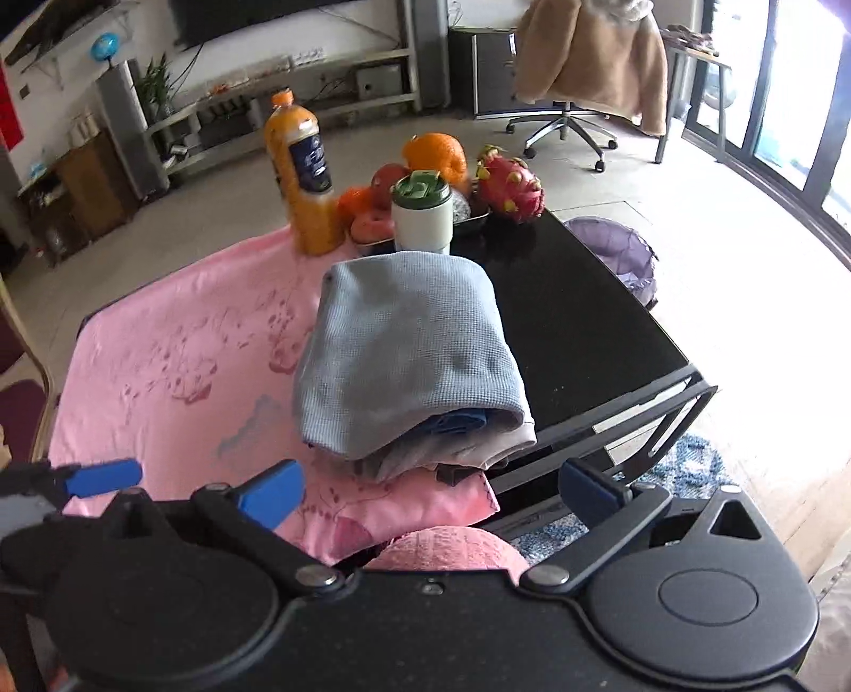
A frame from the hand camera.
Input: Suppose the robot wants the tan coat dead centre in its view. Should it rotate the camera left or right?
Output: right
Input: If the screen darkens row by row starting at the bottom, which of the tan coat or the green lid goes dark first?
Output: the green lid
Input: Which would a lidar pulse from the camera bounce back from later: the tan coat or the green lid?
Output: the tan coat
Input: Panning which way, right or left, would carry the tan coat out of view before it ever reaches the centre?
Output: left
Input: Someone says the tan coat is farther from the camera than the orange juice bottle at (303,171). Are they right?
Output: yes
